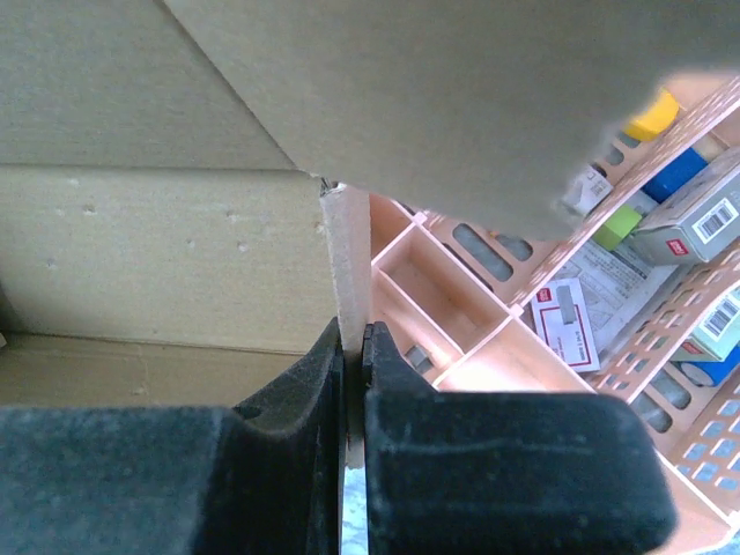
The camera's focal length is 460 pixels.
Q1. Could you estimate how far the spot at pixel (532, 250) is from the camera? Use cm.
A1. 36.4 cm

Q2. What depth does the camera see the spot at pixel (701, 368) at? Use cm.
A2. 32.7 cm

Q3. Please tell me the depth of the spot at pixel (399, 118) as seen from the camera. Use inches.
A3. 2.7 in

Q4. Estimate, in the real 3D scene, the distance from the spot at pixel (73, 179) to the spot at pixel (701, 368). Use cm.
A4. 39.2 cm

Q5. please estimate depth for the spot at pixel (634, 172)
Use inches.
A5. 13.9 in

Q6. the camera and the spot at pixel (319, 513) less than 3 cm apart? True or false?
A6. False

